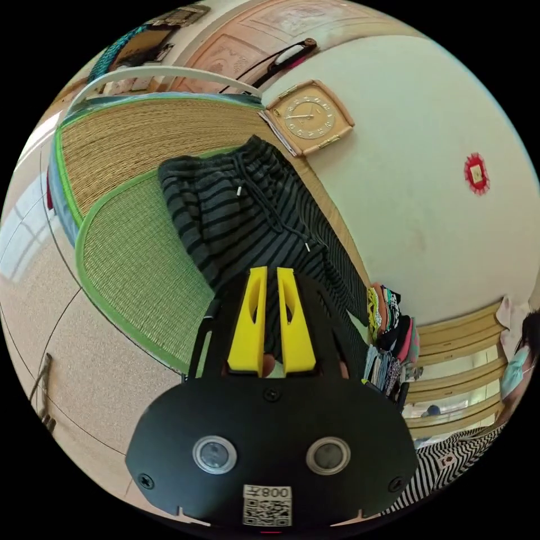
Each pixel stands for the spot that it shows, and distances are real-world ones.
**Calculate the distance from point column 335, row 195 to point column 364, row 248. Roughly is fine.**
463 millimetres

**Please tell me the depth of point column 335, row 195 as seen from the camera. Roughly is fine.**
860 millimetres

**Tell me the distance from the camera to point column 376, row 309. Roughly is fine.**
1024 millimetres

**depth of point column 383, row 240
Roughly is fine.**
955 millimetres

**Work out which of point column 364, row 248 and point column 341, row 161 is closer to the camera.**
point column 341, row 161

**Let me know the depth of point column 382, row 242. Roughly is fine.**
966 millimetres

